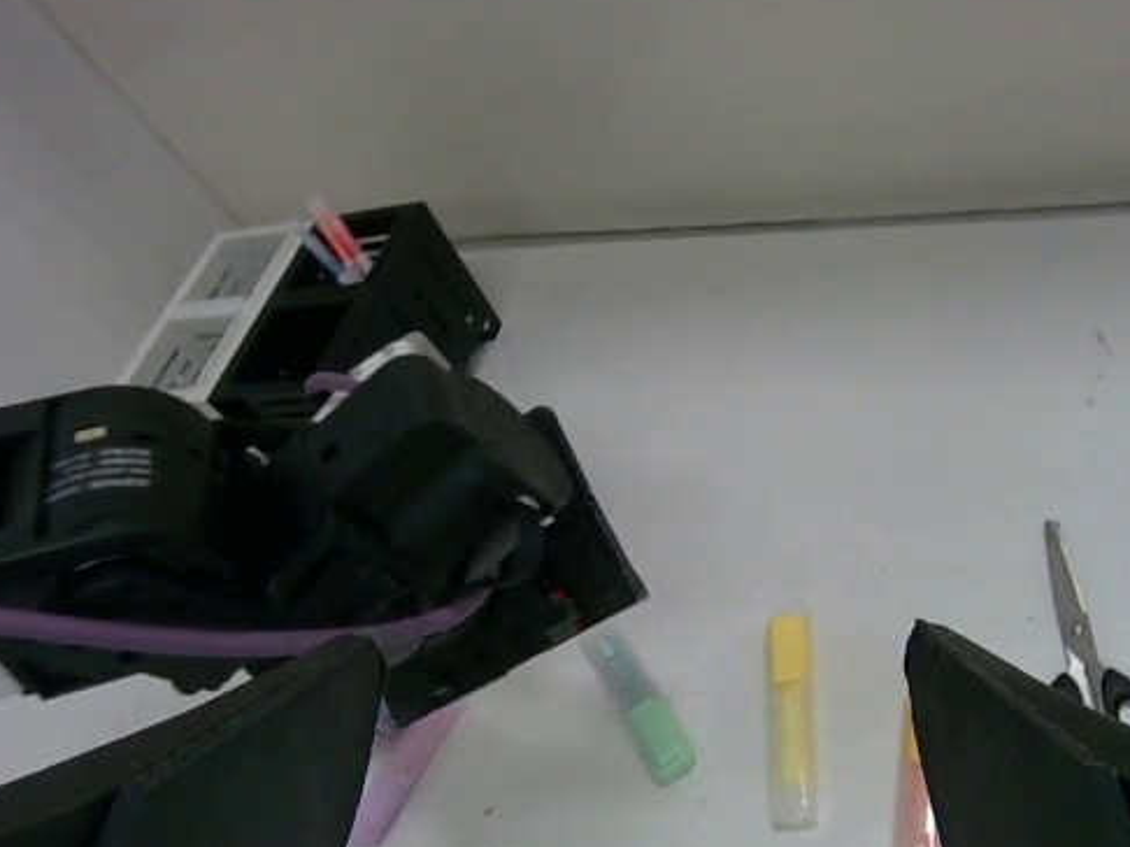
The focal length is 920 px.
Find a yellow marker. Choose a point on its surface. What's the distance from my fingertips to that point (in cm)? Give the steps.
Where the fingertips would meet: at (641, 648), depth: about 14.9 cm
Yellow marker: at (791, 657), depth: about 51.2 cm
Forward = object depth - fingertip depth = 51.2 - 14.9 = 36.3 cm
Right of the fingertips: about 7.1 cm
Down from the fingertips: about 5.2 cm
Distance = sqrt(forward^2 + right^2 + down^2) = sqrt(36.3^2 + 7.1^2 + 5.2^2) = 37.4 cm
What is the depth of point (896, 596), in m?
0.526
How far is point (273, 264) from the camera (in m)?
0.701
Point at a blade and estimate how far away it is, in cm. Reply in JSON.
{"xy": [1075, 627], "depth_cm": 48.0}
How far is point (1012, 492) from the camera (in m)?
0.539
